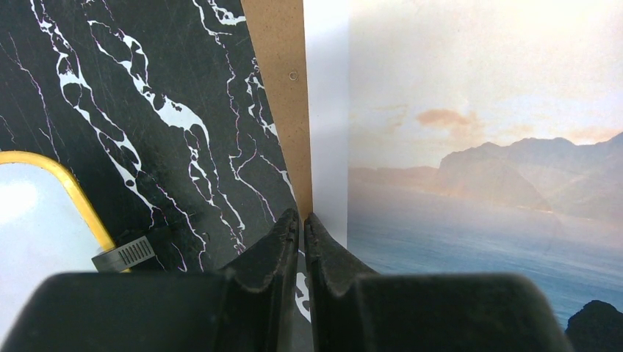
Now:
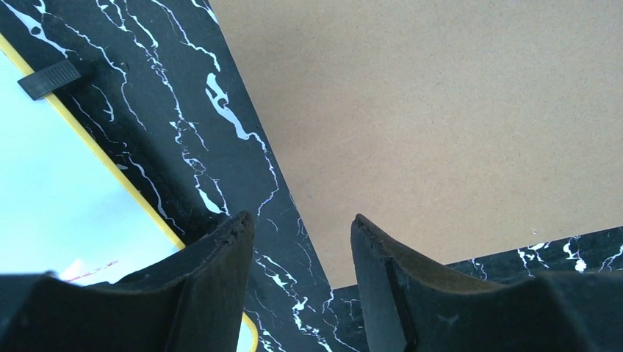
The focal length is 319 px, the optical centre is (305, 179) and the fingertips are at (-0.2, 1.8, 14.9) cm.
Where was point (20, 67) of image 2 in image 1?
[99, 238]
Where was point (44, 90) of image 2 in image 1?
[115, 269]
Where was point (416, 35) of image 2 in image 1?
out of view
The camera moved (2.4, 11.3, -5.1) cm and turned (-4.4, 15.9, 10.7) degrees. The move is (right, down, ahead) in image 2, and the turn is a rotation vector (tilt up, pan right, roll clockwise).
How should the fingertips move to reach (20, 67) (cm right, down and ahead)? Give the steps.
In image 1: (99, 238)
Lens distortion: small
Without the rotation = (99, 238) rotated by (4.4, -15.9, -10.7) degrees = (-34, 281)
Parallax in y = 281 - 67 = 214 px
Pixels from centre = 281 - 179 = 102 px
Depth = (focal length * move down - pixels from centre * move ahead) / parallax = (319 * 11.3 - 102 * (-5.1)) / 214 = (3604.7 - (-520.2)) / 214 = 4124.9 / 214 = 19.3 cm
Right of the camera ≈ -17.6 cm
Down from the camera ≈ -6.9 cm
From the fingertips = (right, down, depth) - fingertips = (-17.6, -6.9, 19.3) - (-0.2, 1.8, 14.9) = (-17.4, -8.7, 4.4) cm
Between the fingers? no
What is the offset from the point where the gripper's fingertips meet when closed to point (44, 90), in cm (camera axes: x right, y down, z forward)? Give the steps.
In image 1: (115, 269)
Lens distortion: small
Without the rotation = (115, 269) rotated by (4.4, -15.9, -10.7) degrees = (0, 311)
Parallax in y = 311 - 90 = 221 px
Pixels from centre = 311 - 179 = 132 px
Depth = (focal length * move down - pixels from centre * move ahead) / parallax = (319 * 11.3 - 132 * (-5.1)) / 221 = (3604.7 - (-673.2)) / 221 = 4277.9 / 221 = 19.4 cm
Right of the camera ≈ -16.2 cm
Down from the camera ≈ -5.5 cm
From the fingertips = (right, down, depth) - fingertips = (-16.2, -5.5, 19.4) - (-0.2, 1.8, 14.9) = (-16.0, -7.3, 4.5) cm
Between the fingers? no
